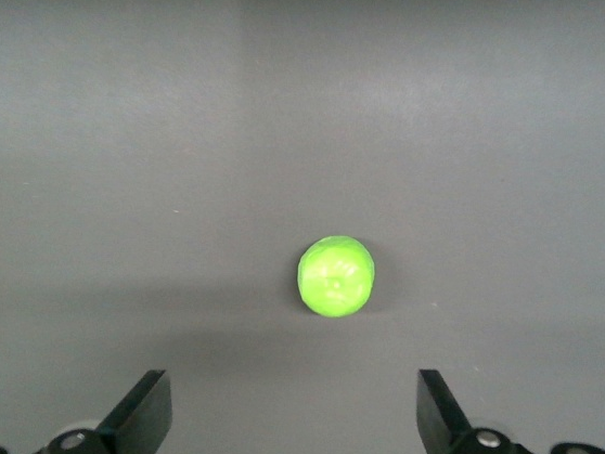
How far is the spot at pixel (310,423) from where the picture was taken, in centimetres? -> Estimated at 46.3 centimetres.
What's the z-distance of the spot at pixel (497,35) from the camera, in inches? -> 15.7 inches, roughly.
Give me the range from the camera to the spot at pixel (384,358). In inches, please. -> About 17.6 inches from the camera.
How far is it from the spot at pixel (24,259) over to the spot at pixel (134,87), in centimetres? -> roughly 22.2 centimetres
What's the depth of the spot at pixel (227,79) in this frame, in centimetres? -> Depth: 41.8 centimetres.
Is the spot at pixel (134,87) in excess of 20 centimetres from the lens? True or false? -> true
